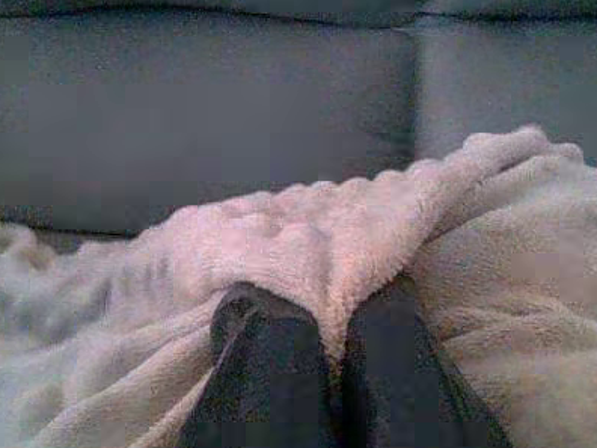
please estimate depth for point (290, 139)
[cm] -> 69.9 centimetres.
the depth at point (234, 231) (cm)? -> 11.8 centimetres.
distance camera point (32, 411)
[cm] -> 11.7 centimetres.
